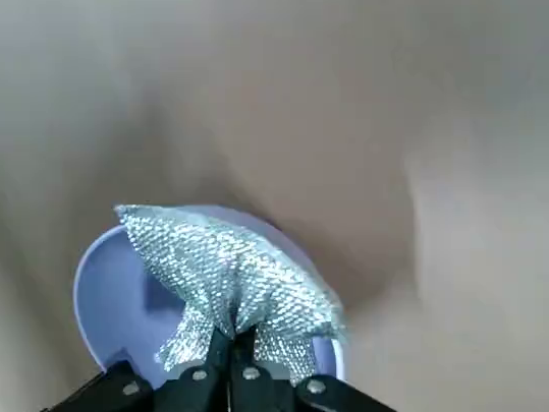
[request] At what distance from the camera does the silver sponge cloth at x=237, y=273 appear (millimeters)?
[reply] 134
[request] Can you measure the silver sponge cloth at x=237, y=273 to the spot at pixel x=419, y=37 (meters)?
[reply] 0.117
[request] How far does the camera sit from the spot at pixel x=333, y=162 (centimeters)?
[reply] 19.0
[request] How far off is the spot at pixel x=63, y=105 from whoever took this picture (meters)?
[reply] 0.227
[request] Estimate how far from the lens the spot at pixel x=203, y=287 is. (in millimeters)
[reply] 137
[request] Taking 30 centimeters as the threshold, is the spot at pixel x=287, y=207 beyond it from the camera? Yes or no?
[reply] No
